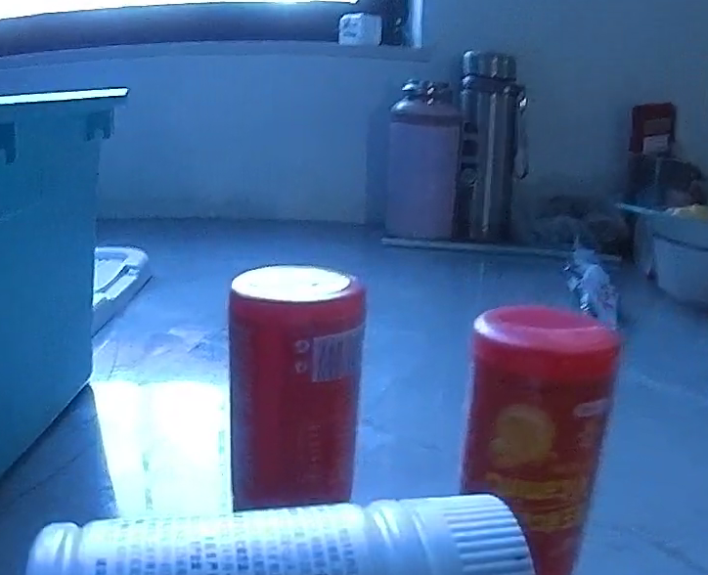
Need depth of the point at (x=300, y=28) from the camera. -> About 102.9 cm
I want to know how far the point at (x=435, y=508) is from the camera. -> About 11.4 cm
From this vantage point, how far off is the point at (x=231, y=105)? -> About 91.7 cm
